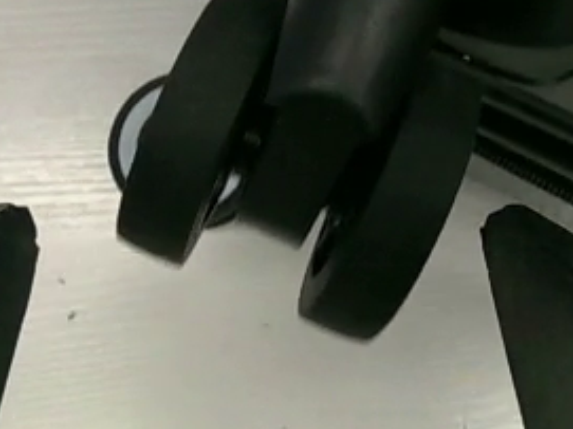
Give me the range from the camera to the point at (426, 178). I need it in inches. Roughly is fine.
Roughly 6 inches from the viewpoint.
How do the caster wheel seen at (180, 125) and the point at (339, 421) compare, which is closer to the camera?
The caster wheel seen at (180, 125).
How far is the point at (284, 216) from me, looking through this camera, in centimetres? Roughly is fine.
Roughly 15 centimetres.
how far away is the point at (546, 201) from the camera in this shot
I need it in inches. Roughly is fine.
12 inches.
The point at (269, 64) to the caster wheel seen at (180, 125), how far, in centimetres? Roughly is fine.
They're about 2 centimetres apart.
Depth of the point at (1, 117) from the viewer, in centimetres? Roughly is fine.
Its depth is about 33 centimetres.
